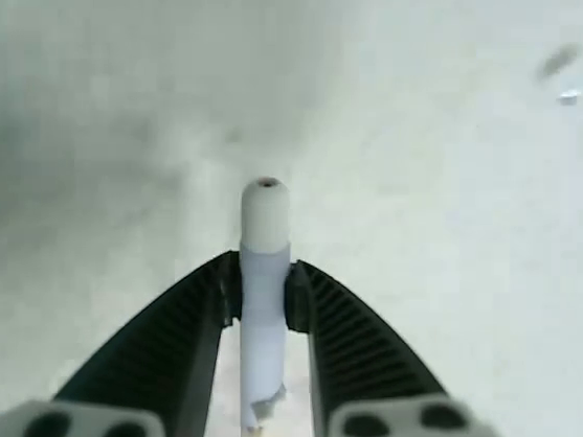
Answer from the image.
- From the camera, how far is the surface at (327,265)? Use millimeters. Digits only.
= 179
- Which of the surface at (326,75) and the white pen seen at (266,214) is the camera farther from?
= surface at (326,75)
- I need to know if the surface at (312,207) is closer than 100 mm to the camera.
= no
- Give me the range from the camera to the surface at (539,187). Use millimeters. Digits only.
= 176
- what depth is the surface at (330,137) at
Use millimeters. Digits only.
= 161
- Give me the depth of the surface at (150,319). Use millimeters. Digits only.
= 107
- What's the distance to the surface at (252,376) from the camera position? Use millimeters. Digits only.
= 144
